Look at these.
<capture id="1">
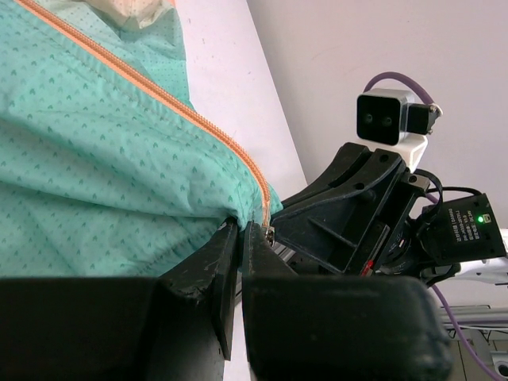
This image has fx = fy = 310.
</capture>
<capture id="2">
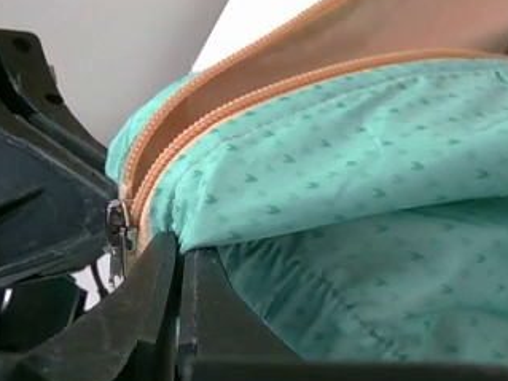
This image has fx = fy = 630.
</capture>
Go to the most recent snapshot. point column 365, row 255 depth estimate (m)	0.16
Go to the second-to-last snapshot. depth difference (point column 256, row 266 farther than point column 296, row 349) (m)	0.06
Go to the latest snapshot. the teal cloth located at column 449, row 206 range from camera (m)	0.16
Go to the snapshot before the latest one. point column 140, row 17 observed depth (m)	0.33
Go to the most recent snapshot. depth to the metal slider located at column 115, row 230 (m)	0.17
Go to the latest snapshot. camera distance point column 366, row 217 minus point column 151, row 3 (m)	-0.54
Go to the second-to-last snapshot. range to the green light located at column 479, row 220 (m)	0.25
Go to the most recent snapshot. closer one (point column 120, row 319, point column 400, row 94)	point column 120, row 319
